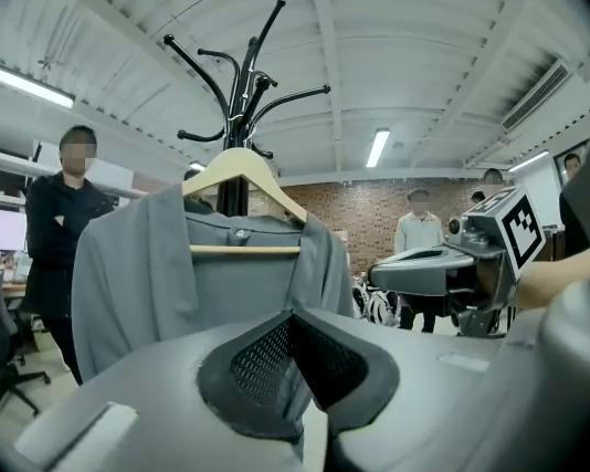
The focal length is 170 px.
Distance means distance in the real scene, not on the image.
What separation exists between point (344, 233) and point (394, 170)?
1.793m

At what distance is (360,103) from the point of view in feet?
5.457

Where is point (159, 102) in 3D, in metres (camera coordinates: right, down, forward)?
(-1.677, -1.646, 1.317)

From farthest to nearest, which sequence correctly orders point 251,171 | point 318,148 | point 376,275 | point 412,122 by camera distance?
point 318,148, point 412,122, point 251,171, point 376,275

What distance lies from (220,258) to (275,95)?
2.139 meters

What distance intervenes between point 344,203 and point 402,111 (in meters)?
2.010

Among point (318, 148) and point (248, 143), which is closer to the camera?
point (248, 143)

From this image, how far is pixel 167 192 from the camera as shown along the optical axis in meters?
0.179

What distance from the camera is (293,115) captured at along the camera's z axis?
192.1cm

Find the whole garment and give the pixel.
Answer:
(217, 281)

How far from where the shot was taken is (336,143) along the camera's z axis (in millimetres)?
2380

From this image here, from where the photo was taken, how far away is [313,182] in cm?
354.4

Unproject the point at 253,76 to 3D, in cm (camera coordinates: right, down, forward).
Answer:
(-8.9, -35.9, 27.5)

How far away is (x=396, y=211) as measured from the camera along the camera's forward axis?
316.7 centimetres

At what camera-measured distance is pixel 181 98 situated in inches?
54.04

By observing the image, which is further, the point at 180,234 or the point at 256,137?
the point at 256,137

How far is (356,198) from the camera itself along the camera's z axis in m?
3.346

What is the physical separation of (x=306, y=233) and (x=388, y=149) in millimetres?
3326
